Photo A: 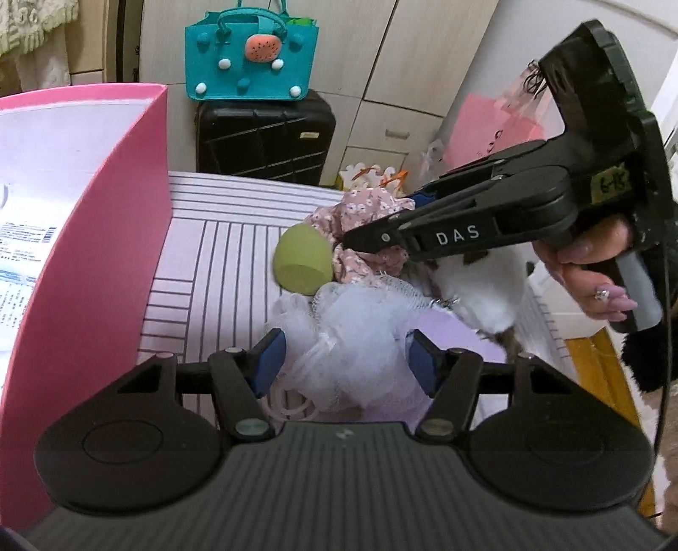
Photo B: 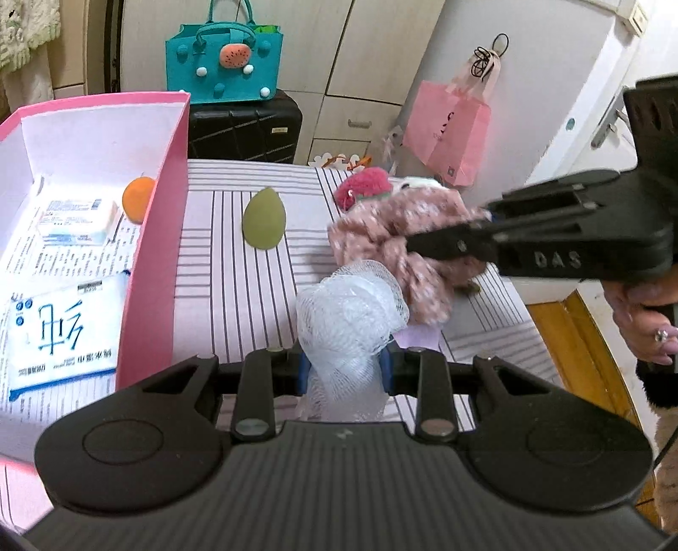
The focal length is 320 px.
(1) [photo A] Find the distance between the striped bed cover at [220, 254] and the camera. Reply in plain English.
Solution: Approximately 8.4 inches.
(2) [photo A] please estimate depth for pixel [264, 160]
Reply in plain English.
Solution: 29.2 inches.
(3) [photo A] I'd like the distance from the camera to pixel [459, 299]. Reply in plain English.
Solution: I'd estimate 8.5 inches.
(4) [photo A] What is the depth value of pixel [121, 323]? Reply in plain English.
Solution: It's roughly 4.9 inches from the lens.
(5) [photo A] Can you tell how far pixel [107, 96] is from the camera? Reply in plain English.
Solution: It's about 5.3 inches away.
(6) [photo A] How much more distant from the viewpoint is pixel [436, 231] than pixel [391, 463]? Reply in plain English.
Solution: By about 3.3 inches.
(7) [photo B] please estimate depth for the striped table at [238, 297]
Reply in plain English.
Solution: The striped table at [238, 297] sits about 9.3 inches away.
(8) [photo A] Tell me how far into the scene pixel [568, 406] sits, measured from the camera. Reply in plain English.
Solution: 2.2 inches or so.
